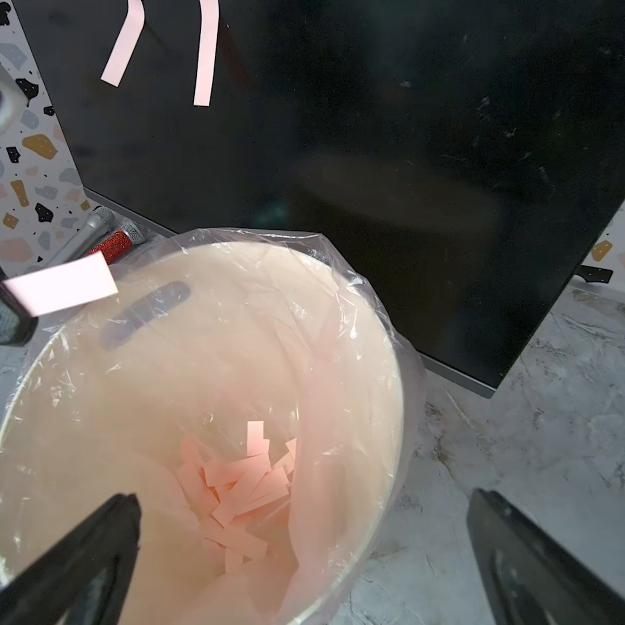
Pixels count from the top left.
What movement along the gripper's own three axes takes its tips to the narrow pink sticky note @ (132,27) (cm)? Tell me briefly. Answer: I'd say 15.8 cm left, 15.9 cm up and 31.6 cm forward.
